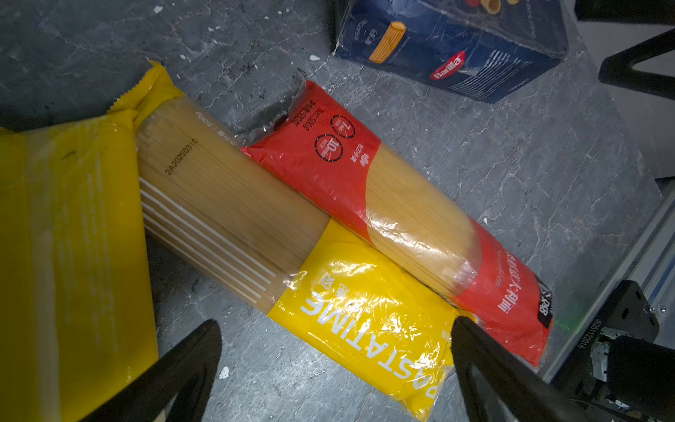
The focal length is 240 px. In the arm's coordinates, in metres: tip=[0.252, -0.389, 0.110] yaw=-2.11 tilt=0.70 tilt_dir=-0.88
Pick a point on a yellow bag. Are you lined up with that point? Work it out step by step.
Yellow bag: at (76, 314)
Where the gripper would land if lowered vertically: (306, 300)
Offset right in the image ≈ -0.119 m
Offset up in the image ≈ 0.001 m
Image right, in the arm's axes = (cos(yaw), sin(yaw)) = (cos(-2.11), sin(-2.11)) = (-0.513, -0.858)
Image up, in the arm's axes = (-sin(yaw), cos(yaw)) = (0.858, -0.513)
Move = offset right × image right + offset up × image up = -0.119 × (-0.513, -0.858) + 0.001 × (0.858, -0.513) = (0.062, 0.102) m
Goal = tip + move = (0.252, -0.389) + (0.062, 0.102) = (0.314, -0.287) m
Length of the move = √(0.062² + 0.102²) = 0.119 m
Lined up (within 0.02 m)? 0.119 ≥ 0.02, so no
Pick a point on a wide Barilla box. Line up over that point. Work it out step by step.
Wide Barilla box: at (474, 47)
Where the gripper would land if lowered vertically: (306, 300)
Offset right in the image ≈ 0.131 m
Offset up in the image ≈ 0.184 m
Image right, in the arm's axes = (cos(yaw), sin(yaw)) = (cos(-2.11), sin(-2.11)) = (-0.513, -0.858)
Image up, in the arm's axes = (-sin(yaw), cos(yaw)) = (0.858, -0.513)
Move = offset right × image right + offset up × image up = 0.131 × (-0.513, -0.858) + 0.184 × (0.858, -0.513) = (0.091, -0.207) m
Goal = tip + move = (0.252, -0.389) + (0.091, -0.207) = (0.343, -0.596) m
Length of the move = √(0.091² + (-0.207)²) = 0.226 m
Lined up already (within 0.02 m)? 0.226 ≥ 0.02, so no
